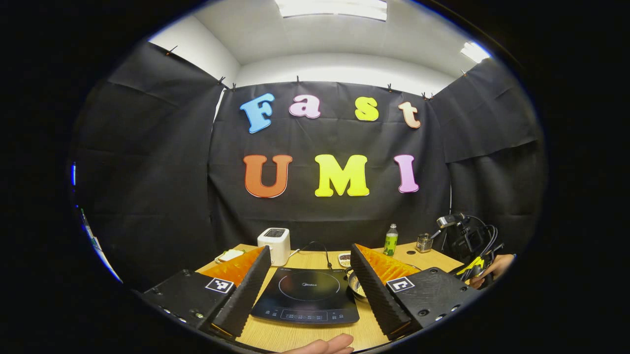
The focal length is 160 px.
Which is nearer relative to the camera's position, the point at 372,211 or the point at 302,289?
the point at 302,289

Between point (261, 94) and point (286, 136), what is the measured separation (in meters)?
0.489

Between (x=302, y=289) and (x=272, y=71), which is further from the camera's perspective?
(x=272, y=71)

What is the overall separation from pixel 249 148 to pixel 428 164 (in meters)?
1.213

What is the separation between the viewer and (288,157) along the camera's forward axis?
949mm

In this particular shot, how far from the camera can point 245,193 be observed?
90.2 cm

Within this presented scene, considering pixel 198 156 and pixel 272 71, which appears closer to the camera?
pixel 198 156

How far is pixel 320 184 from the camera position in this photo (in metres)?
0.947

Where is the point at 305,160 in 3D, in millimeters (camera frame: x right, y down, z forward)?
(-46, -134, 958)

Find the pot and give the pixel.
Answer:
[358,289]

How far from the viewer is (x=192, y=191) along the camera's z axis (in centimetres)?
72.1

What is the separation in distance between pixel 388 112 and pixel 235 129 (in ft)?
3.700

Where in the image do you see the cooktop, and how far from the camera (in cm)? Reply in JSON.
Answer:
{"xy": [306, 295], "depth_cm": 33.3}

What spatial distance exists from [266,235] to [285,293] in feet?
1.071

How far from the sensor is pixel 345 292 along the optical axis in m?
0.344

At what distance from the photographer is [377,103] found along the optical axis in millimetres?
1016

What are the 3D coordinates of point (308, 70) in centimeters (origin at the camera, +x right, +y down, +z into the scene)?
(-5.0, -136.4, 133.6)

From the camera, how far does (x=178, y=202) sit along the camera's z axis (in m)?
0.619

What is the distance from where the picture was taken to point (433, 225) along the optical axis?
2.566 ft
